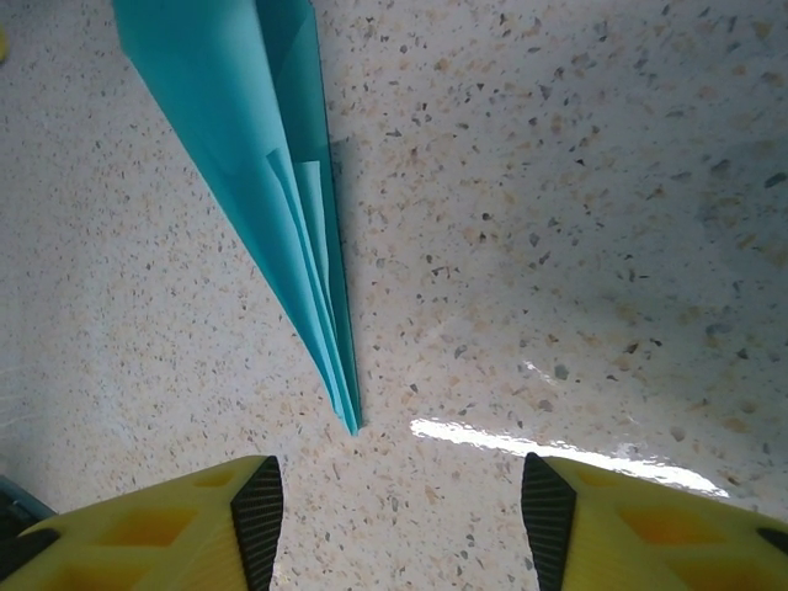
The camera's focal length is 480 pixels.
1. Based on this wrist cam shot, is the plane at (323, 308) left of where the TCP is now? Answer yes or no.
yes
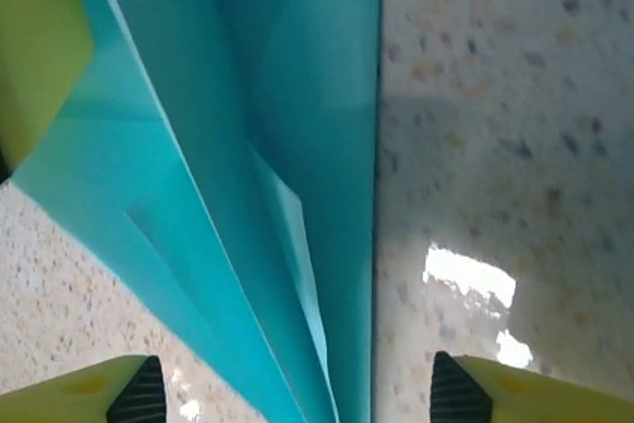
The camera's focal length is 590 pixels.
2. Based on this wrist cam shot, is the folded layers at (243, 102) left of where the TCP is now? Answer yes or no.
yes
